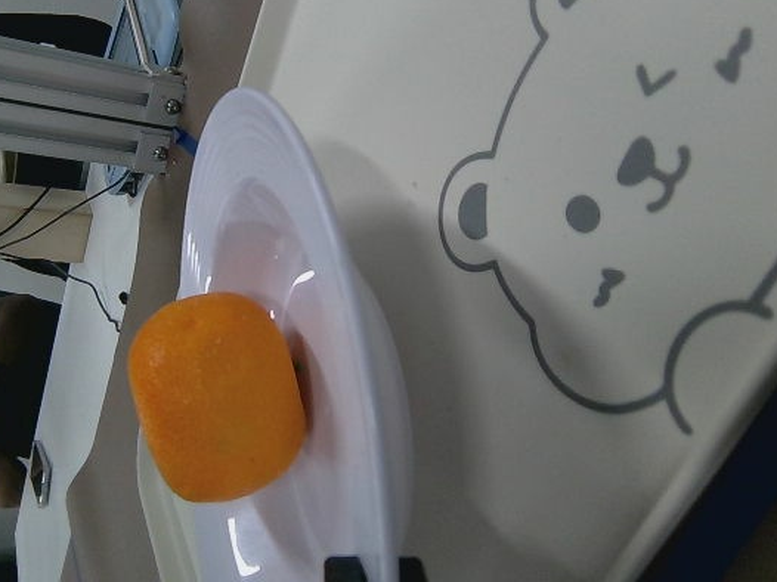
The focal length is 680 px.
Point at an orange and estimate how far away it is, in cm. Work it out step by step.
Location: (217, 415)
Edges: (193, 297), (242, 497)
Size in pixels = √((242 − 193)² + (497 − 297)²) = 206 px
Physical size ≈ 6.4 cm
Distance from the camera = focal length × physical size / size in pixels = 680 × 6.4 / 206 = 21.1 cm
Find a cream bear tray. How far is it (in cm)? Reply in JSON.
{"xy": [460, 52], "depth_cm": 21.7}
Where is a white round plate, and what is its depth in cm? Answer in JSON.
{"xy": [341, 303], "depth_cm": 14.2}
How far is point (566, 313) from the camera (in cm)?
17.2
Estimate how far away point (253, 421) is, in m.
0.208
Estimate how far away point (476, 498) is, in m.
0.192
